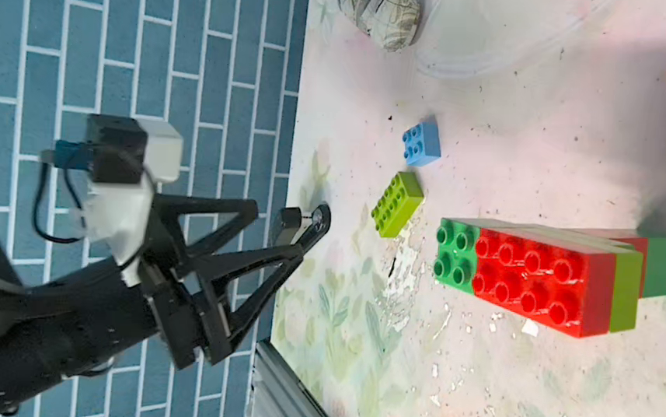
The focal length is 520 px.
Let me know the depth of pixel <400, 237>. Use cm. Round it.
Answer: roughly 55cm
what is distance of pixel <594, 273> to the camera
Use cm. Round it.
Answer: roughly 19cm
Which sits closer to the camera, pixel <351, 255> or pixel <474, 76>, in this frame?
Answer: pixel <474, 76>
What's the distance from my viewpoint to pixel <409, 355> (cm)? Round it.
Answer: roughly 53cm
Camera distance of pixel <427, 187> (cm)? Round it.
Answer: roughly 51cm
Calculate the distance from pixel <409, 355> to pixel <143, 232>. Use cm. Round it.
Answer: roughly 30cm
